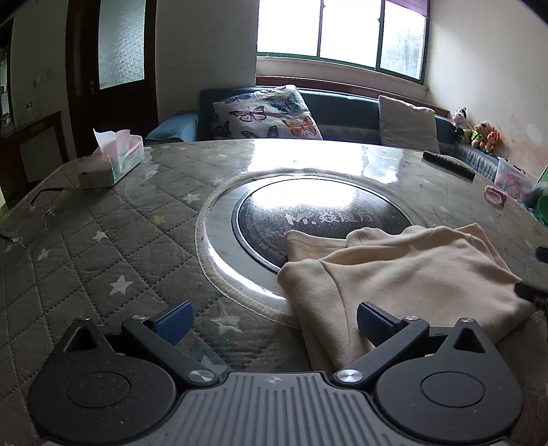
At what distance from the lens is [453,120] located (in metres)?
1.859

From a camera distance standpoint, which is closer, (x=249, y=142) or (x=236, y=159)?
(x=236, y=159)

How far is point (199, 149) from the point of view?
0.495m

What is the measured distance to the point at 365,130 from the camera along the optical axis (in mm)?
1791

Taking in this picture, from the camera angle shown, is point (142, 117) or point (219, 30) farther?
point (142, 117)

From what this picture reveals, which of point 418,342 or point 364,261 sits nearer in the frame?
point 418,342

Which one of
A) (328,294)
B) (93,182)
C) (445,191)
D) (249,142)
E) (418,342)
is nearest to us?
(418,342)

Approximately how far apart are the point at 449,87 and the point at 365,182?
9.126 ft

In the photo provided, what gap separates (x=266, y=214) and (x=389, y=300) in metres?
0.180

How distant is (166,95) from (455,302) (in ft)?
6.810

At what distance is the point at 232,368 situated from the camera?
151mm

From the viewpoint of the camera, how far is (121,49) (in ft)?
4.753

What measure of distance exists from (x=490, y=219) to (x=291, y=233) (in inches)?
15.65

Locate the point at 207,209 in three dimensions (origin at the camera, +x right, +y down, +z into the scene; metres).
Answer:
(-0.085, -0.039, 0.308)

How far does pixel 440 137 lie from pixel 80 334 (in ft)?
8.331

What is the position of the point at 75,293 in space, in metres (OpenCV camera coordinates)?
(-0.188, 0.049, 0.182)

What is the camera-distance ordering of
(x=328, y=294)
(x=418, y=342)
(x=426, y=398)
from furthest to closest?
(x=328, y=294), (x=418, y=342), (x=426, y=398)

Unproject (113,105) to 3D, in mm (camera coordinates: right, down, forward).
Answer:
(-1408, -1173, 1647)

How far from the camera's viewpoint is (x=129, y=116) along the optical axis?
1711 mm

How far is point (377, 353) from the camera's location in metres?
0.071

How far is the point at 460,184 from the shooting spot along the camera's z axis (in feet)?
1.515

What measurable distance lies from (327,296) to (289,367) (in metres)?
0.056

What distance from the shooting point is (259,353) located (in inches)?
6.38
